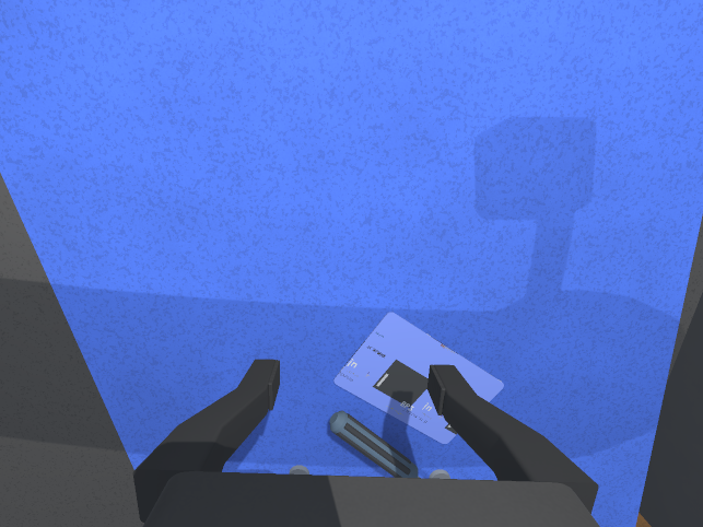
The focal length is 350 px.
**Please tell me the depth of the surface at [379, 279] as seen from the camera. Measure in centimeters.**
17.9 centimeters.

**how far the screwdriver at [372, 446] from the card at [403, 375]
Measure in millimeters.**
45 millimeters.

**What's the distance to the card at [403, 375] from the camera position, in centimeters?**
19.8 centimeters.

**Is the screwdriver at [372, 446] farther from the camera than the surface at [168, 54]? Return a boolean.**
True

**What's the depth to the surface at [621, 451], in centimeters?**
23.1 centimeters.

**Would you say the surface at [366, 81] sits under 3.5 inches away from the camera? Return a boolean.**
False

